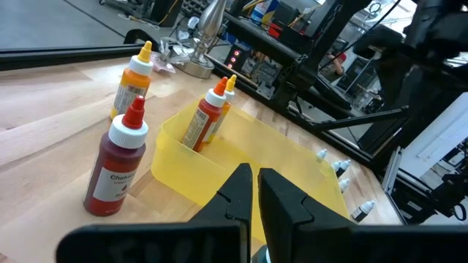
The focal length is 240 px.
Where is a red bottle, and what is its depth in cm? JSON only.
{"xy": [117, 168], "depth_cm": 19.5}
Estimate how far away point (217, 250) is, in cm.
3.6
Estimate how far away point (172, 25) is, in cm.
395.0
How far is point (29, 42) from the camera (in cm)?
206.0
